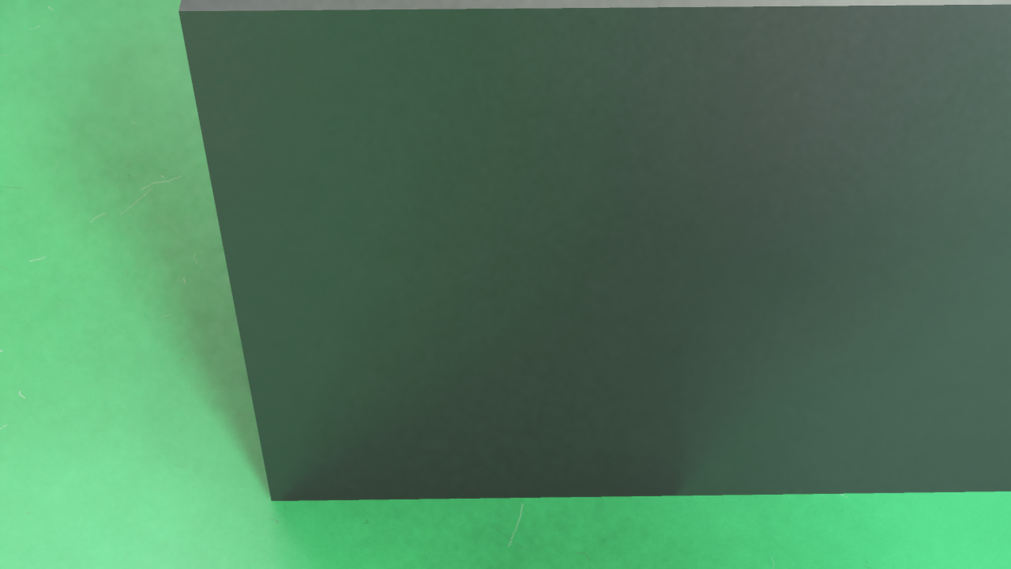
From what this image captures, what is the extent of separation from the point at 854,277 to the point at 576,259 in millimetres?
69

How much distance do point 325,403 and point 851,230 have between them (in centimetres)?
14.4

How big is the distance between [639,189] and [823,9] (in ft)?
0.20

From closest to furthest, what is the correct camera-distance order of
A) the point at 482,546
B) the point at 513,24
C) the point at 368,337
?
the point at 513,24 < the point at 368,337 < the point at 482,546

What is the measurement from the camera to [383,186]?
337mm

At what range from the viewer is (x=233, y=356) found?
18.19 inches

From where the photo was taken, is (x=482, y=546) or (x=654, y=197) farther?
(x=482, y=546)

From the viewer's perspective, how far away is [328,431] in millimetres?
401

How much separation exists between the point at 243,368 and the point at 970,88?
0.24m

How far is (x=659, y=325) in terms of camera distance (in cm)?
37.3

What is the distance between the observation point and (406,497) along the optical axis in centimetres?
42.4

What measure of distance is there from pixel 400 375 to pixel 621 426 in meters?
0.06

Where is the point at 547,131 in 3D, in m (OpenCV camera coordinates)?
(0.009, -0.034, 0.326)

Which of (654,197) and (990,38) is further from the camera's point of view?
(654,197)

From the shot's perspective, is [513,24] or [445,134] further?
[445,134]

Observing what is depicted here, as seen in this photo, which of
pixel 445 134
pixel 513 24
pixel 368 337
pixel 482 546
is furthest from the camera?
pixel 482 546

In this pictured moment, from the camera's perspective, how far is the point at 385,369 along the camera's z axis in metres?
0.38

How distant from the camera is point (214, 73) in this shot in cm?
31.3

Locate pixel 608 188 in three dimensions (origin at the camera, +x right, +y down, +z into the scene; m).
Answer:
(0.024, -0.022, 0.339)

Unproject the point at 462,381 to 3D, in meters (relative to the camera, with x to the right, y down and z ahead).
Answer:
(-0.011, 0.025, 0.387)

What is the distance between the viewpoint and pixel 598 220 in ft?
1.14

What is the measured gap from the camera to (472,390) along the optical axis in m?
0.39

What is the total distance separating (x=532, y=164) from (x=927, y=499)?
0.17 m
